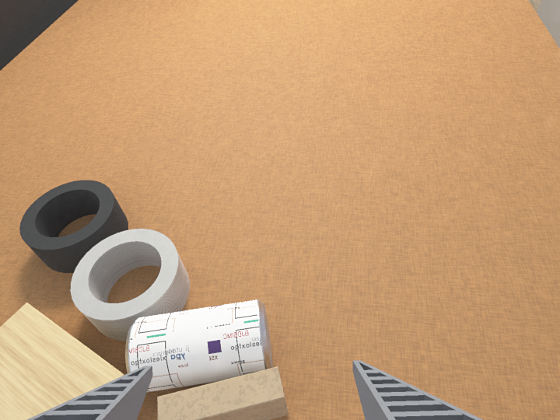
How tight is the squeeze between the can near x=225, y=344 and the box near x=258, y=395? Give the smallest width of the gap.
0.4 cm
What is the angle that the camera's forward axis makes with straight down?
42 deg
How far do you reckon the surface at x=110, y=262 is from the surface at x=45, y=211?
12.5 cm
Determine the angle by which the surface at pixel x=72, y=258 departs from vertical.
0 deg
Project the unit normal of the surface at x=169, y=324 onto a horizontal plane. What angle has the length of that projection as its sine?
16 deg
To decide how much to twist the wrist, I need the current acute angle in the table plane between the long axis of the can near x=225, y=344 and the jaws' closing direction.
6 deg
